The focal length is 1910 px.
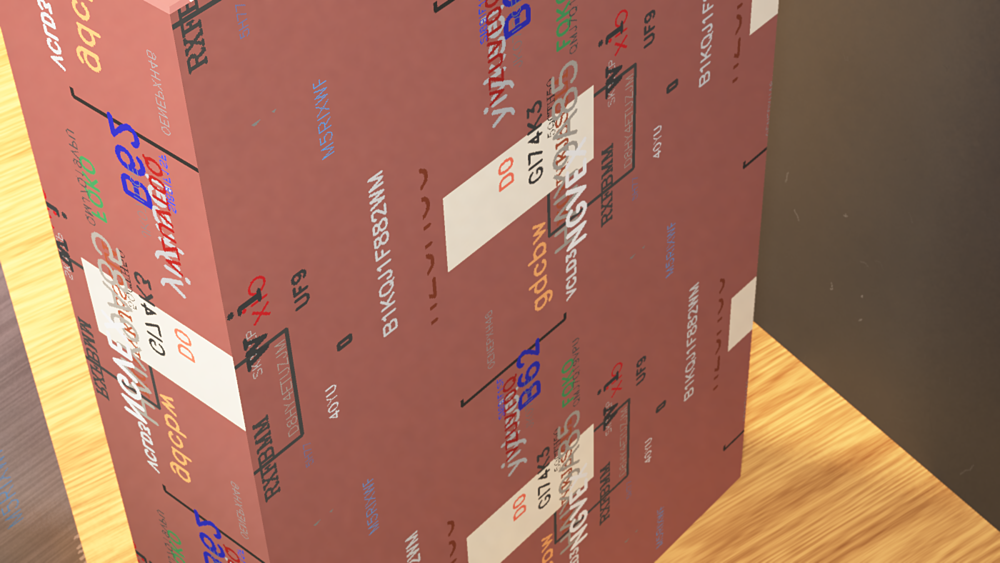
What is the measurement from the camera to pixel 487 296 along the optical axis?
44.5 centimetres

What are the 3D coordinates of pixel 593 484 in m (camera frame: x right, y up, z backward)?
(0.026, -0.057, -0.535)

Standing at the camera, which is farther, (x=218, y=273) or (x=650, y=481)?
(x=650, y=481)

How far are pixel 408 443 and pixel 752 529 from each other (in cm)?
19.2

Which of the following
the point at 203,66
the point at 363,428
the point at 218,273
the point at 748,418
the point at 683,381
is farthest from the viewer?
the point at 748,418

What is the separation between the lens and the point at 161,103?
0.342 m

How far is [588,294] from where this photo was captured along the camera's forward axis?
483 mm

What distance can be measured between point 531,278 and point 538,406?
0.150 feet

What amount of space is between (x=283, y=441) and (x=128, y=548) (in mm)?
219

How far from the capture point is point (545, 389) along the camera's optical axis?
488 mm

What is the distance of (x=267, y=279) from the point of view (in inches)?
14.84

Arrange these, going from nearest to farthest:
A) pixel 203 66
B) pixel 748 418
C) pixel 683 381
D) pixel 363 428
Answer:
1. pixel 203 66
2. pixel 363 428
3. pixel 683 381
4. pixel 748 418

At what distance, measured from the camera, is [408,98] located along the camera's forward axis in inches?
15.22

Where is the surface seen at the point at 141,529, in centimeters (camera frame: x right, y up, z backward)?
(-8.8, -6.0, -46.7)

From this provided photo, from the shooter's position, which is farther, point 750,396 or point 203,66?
point 750,396

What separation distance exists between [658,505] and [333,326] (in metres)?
0.203

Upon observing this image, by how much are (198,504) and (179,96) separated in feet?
0.421

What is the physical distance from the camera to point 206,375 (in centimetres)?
39.2

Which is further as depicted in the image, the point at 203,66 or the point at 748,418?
the point at 748,418

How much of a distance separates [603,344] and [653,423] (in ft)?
0.180

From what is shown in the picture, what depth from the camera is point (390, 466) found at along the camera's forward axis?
0.445m

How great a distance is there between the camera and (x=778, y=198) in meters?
0.626

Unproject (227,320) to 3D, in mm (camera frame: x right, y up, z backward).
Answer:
(-53, -8, -373)
